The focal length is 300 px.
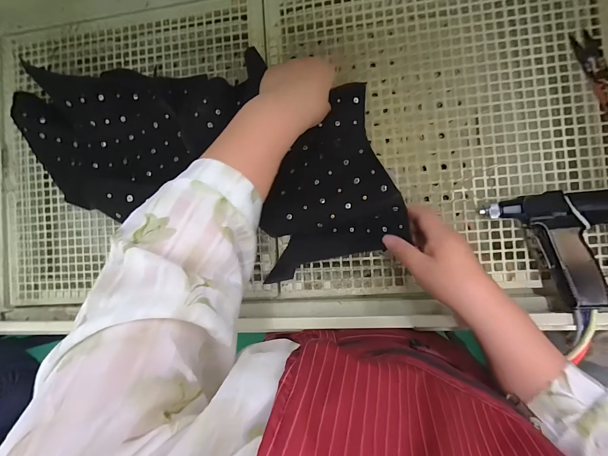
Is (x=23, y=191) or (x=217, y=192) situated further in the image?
(x=23, y=191)

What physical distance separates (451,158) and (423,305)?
19.2 centimetres

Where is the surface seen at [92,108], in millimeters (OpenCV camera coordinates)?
(-297, -168, 420)

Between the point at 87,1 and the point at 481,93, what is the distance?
0.61 metres

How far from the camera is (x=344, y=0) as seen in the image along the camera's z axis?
1.375 ft

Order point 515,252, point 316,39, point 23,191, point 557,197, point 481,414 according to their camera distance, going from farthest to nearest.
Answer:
point 23,191 → point 316,39 → point 515,252 → point 557,197 → point 481,414

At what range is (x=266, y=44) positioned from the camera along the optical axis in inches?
17.00

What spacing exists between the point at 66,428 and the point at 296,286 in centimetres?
29.8

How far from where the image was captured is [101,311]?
183mm

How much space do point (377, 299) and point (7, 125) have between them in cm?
62.4

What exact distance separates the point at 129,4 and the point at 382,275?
1.904 ft

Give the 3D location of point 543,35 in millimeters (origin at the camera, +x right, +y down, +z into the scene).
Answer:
(295, -237, 381)

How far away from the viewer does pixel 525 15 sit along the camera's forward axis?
0.39 meters

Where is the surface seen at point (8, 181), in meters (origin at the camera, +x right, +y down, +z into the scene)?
(-0.472, -0.073, 0.473)

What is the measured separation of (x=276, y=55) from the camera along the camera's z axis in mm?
430

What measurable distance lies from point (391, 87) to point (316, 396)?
0.38m

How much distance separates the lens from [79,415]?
0.14m

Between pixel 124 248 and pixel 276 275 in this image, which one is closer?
pixel 124 248

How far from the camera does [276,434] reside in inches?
6.04

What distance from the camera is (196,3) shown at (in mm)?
452

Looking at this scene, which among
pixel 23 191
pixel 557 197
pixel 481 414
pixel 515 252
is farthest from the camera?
pixel 23 191

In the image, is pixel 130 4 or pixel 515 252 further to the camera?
pixel 130 4

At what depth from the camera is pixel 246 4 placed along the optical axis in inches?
17.13
